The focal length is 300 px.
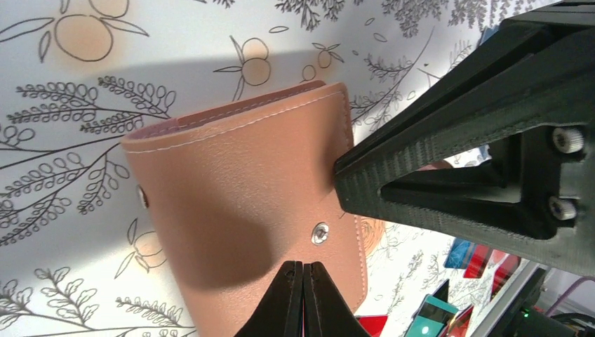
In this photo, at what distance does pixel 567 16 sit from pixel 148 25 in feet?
0.39

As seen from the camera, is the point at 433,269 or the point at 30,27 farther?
the point at 433,269

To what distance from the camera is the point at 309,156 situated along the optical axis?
0.10 m

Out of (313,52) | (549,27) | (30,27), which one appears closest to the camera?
(30,27)

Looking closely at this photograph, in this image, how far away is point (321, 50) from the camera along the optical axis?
115mm

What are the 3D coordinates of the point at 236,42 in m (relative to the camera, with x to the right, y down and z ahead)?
(-0.019, -0.039, 0.095)

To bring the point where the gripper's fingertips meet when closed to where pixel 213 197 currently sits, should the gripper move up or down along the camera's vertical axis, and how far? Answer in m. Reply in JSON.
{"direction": "up", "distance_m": 0.026}

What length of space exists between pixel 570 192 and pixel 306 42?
0.300 feet

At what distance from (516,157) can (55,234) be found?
141 millimetres

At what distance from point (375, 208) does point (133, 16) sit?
0.298 feet

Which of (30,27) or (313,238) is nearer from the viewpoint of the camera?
(30,27)

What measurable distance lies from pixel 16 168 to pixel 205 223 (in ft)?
0.15

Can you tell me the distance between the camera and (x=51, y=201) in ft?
0.26

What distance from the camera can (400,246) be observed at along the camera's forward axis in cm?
19.5

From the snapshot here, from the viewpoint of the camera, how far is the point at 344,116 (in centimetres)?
11.0

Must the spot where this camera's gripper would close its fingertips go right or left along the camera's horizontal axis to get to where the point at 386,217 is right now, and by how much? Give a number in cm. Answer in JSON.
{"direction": "right", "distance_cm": 2.9}

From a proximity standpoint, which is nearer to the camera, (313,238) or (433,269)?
(313,238)

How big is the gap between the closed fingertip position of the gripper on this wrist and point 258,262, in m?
0.02

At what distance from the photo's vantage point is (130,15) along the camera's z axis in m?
0.08

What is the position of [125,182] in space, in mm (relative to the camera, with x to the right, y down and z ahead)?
(-50, 4, 87)

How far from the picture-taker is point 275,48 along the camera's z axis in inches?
4.08

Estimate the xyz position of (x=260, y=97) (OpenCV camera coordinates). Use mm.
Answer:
(-13, -24, 103)

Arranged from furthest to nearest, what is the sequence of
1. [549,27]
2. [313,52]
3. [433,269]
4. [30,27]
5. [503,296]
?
[503,296] > [433,269] > [313,52] > [549,27] > [30,27]

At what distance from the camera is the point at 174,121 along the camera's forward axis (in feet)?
0.29

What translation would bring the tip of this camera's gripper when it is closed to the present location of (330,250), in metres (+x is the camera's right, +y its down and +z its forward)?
(0.011, -0.002, 0.026)

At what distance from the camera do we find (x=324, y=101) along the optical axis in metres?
0.10

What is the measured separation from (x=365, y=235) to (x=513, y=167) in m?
0.08
